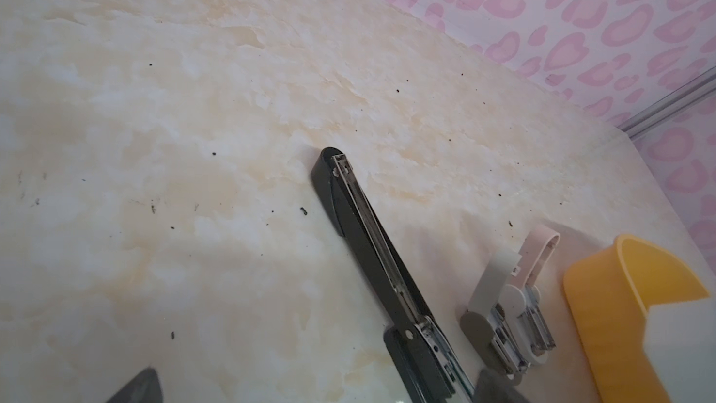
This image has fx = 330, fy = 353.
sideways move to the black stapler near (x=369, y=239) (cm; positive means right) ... +4
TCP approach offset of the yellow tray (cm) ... 16
